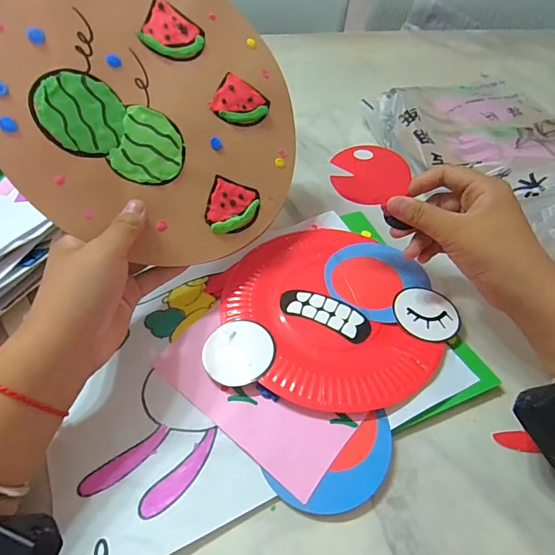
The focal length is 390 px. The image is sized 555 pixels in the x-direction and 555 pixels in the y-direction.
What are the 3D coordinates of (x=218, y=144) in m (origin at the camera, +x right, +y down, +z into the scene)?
(-0.049, -0.110, 0.325)

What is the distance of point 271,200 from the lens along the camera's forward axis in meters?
0.35

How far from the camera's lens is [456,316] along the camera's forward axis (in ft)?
1.06

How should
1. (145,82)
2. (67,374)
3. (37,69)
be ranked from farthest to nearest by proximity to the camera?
(145,82) > (37,69) > (67,374)

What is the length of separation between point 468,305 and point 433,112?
275 millimetres

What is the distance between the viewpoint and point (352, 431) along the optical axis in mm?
267

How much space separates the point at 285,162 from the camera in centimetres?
36.0

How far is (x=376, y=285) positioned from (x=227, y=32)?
0.26 m

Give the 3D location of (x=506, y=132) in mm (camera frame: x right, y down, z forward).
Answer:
(261, -165, 451)

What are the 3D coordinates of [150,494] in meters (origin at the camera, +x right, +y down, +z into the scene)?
(-0.079, 0.135, 0.246)

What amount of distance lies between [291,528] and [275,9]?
121.3 centimetres

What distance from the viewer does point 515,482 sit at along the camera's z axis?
0.851 ft

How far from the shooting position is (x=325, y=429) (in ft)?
0.88

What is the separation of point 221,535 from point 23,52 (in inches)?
12.90

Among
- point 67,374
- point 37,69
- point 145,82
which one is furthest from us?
point 145,82

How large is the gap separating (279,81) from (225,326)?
0.752 feet

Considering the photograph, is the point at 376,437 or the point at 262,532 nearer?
the point at 262,532

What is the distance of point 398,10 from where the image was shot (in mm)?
903

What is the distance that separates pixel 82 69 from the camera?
276mm

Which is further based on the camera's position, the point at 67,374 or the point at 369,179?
the point at 369,179

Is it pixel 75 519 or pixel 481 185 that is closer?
pixel 75 519

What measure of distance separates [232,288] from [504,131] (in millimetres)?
370

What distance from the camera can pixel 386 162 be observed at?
0.32 meters
